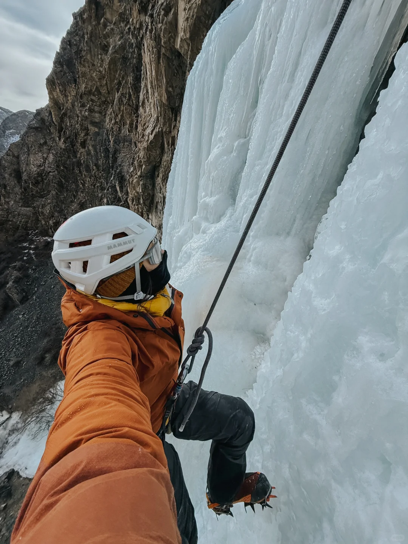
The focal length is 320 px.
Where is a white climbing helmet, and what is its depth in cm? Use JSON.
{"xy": [103, 246], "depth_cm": 90.4}
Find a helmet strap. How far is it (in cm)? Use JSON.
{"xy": [138, 277], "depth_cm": 92.9}
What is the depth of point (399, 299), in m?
0.770
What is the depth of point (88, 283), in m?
0.875
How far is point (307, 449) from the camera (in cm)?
90.5
